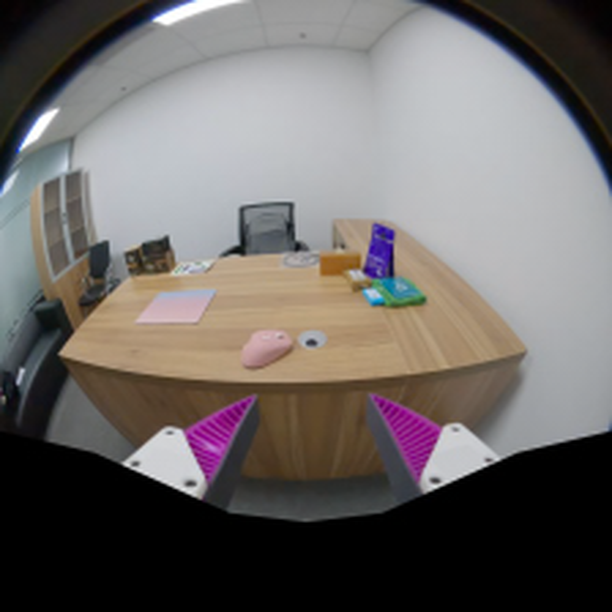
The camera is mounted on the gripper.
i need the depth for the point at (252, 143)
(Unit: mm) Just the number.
1691
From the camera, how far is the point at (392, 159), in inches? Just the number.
58.9
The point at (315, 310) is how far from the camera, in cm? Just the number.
67.8
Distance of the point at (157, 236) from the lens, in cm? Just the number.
204.4
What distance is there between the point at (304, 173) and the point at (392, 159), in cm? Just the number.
76.1
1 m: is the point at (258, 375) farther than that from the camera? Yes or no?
No.
